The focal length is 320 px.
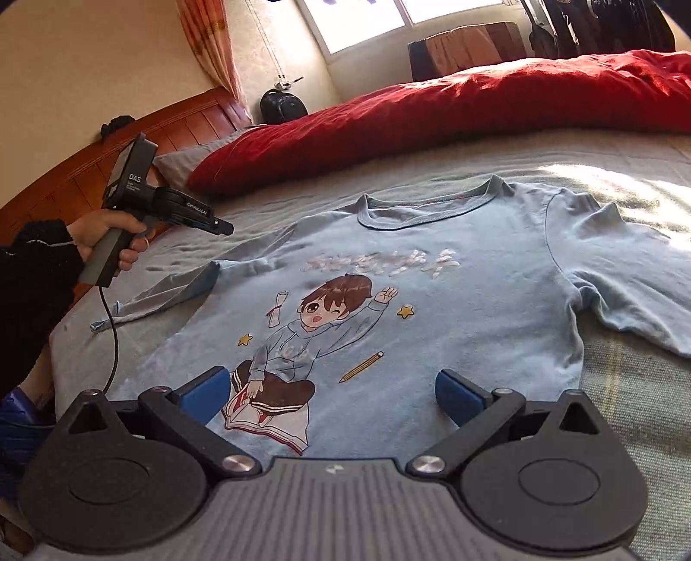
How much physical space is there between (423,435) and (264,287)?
239 mm

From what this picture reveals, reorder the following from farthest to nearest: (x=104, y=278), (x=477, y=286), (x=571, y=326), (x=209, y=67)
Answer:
1. (x=209, y=67)
2. (x=104, y=278)
3. (x=477, y=286)
4. (x=571, y=326)

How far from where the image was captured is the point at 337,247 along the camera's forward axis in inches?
13.52

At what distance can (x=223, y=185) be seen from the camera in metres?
1.08

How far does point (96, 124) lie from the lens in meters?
1.02

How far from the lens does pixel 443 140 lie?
22.60 inches

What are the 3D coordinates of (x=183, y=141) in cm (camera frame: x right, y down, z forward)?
(-74.2, -76.9, 133.3)

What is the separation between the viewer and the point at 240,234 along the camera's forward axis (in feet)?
1.99

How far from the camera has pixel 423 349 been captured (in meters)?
0.18

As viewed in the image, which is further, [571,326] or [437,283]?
[437,283]

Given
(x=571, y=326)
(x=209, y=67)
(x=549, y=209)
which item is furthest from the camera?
(x=209, y=67)

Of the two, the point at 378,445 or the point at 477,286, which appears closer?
the point at 378,445

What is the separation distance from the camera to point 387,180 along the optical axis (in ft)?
1.72

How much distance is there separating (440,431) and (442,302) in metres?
0.09

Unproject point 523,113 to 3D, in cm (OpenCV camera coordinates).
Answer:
(34.5, -33.5, 44.2)

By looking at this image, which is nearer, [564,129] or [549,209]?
[549,209]

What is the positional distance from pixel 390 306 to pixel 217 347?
0.526 ft

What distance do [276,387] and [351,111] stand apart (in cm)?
74.9

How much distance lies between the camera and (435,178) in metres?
0.43

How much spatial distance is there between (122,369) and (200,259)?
0.30 meters

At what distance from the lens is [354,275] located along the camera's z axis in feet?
0.90

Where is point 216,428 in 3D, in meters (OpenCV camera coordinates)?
(-0.079, 0.088, 0.192)

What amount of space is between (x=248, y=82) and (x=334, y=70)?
924 mm
